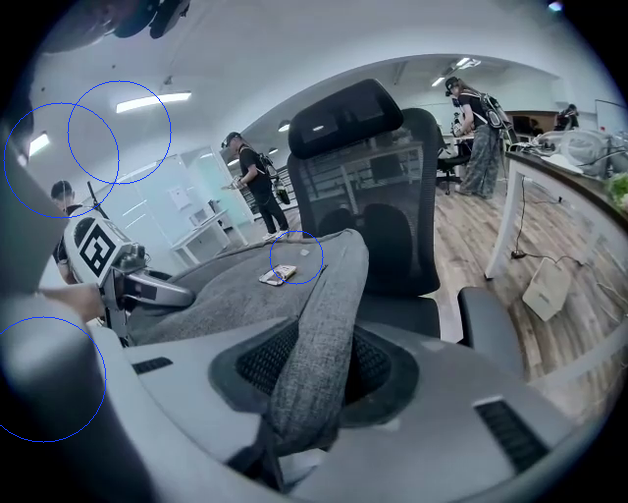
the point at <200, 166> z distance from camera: 2.87 m.
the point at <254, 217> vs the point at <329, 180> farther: The point at <254, 217>.
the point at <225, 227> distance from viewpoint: 4.35 m.
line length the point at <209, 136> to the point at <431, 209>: 4.89 m.
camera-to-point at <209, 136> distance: 2.84 m.
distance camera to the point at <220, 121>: 2.65 m.
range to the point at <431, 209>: 0.33 m.
